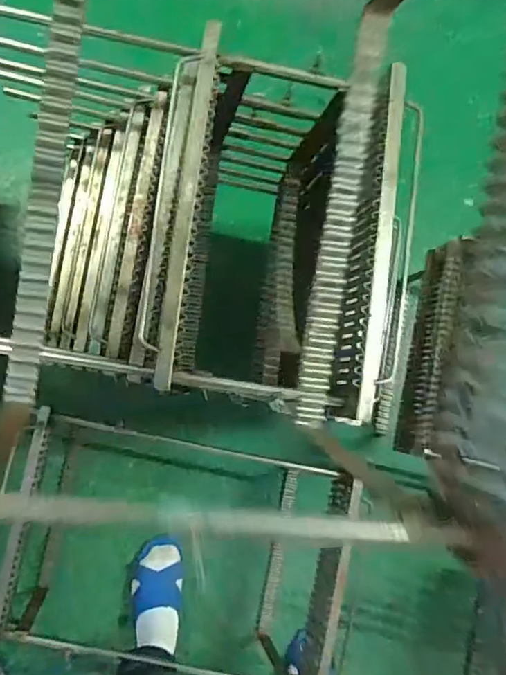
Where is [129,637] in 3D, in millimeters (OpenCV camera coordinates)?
(-269, 628, 1101)

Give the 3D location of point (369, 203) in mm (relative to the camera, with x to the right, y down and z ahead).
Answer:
(125, -153, 634)

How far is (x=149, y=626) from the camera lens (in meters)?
1.037

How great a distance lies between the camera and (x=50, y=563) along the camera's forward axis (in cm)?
109.1

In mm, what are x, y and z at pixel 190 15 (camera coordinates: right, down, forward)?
(-168, -812, 1331)

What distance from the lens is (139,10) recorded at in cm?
134.0

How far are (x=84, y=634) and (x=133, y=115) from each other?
101.0 centimetres

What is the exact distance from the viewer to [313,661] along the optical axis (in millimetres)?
969

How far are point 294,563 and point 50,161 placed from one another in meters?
1.037

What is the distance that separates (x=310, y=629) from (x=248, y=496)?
0.906 ft

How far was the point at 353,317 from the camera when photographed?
2.084 feet

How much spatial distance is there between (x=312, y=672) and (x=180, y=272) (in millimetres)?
776

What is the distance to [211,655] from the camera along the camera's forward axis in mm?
1098

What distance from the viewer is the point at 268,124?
0.760m

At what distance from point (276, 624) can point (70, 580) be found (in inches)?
17.43

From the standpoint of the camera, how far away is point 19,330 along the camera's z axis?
0.419 m

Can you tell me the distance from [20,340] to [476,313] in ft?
1.095

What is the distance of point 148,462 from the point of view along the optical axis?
1.136 m

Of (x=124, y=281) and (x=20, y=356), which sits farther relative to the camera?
(x=124, y=281)
